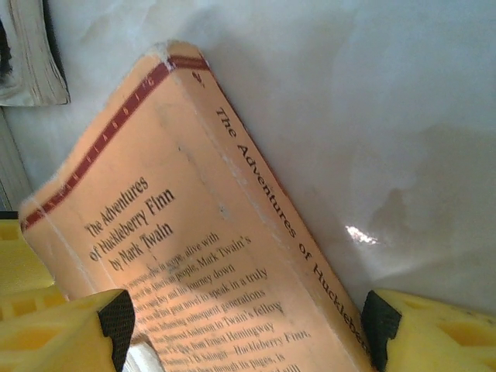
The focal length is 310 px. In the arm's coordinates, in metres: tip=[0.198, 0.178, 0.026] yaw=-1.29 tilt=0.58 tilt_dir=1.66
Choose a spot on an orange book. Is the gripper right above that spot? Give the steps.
Orange book: at (194, 232)
Spot straight below the gripper: (250, 304)
Offset right in the image: about -0.016 m
Offset up in the image: about 0.022 m
Image right, in the arm's axes = (cos(yaw), sin(yaw)) = (cos(-1.29), sin(-1.29)) = (0.277, -0.961)
Image up, in the arm's axes = (-sin(yaw), cos(yaw)) = (0.961, 0.277)
Move = offset right * image right + offset up * image up = -0.016 * (0.277, -0.961) + 0.022 * (0.961, 0.277) = (0.017, 0.021) m
Target = tip + move = (0.198, 0.178) + (0.017, 0.021) = (0.215, 0.199) m
Distance to move = sqrt(0.017^2 + 0.021^2) = 0.027 m
Lined up (within 0.02 m)? 0.027 >= 0.02, so no
